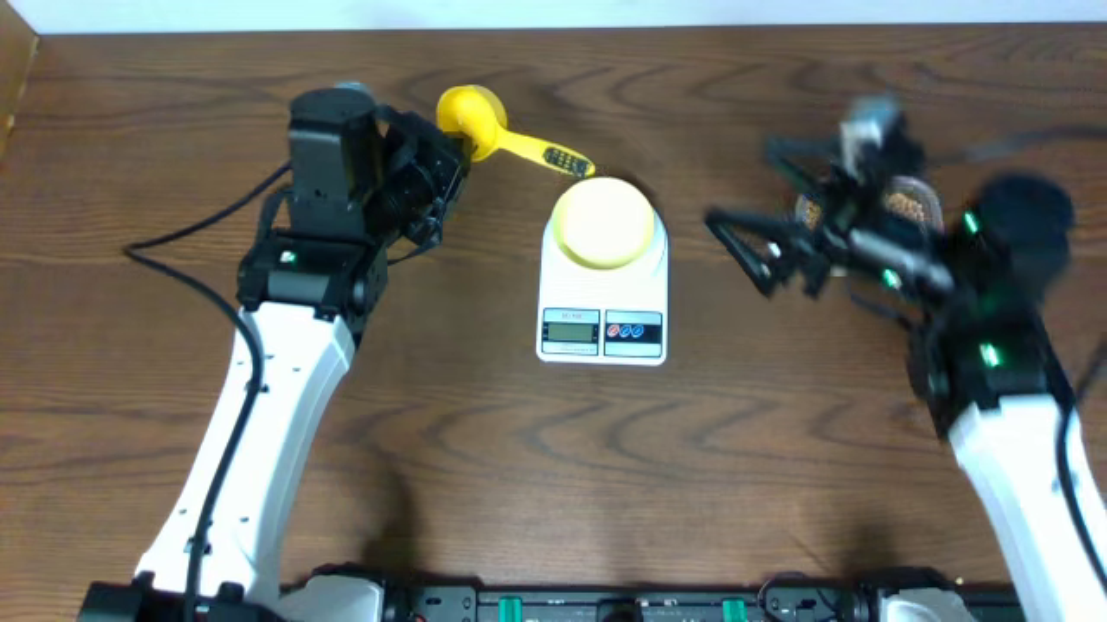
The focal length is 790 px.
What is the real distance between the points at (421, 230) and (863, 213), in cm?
35.3
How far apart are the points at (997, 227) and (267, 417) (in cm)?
44.7
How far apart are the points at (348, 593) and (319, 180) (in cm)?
35.3
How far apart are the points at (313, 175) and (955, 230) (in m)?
0.421
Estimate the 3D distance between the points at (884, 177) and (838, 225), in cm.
7.5
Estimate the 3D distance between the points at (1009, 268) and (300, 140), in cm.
44.4
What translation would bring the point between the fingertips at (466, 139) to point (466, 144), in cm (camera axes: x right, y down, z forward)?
0.2, 0.9, -1.8
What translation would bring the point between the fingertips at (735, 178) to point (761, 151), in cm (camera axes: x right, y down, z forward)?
2.8, -2.7, 2.8
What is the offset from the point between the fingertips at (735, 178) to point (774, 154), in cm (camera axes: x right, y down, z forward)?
3.6, -2.4, 2.3
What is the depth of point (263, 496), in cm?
43.3
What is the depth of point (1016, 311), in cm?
51.6
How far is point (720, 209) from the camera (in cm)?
58.1
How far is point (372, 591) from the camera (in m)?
0.683
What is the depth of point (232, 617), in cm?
39.2
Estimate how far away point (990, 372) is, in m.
0.507
